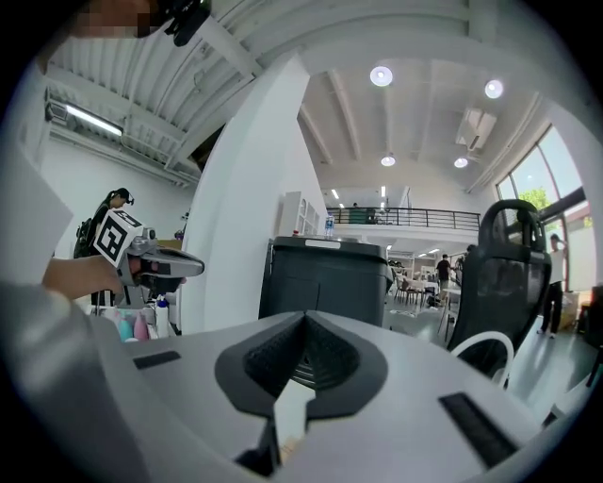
1. Has point (329, 130) got more than 7 ft of space between it and the camera?
yes
2. Is point (186, 168) or point (418, 169) the nearer one?
point (186, 168)
3. Estimate depth: point (394, 235).
16.3 ft
4. How much more remote from the camera is point (379, 204) than point (372, 352)?
18.0 ft
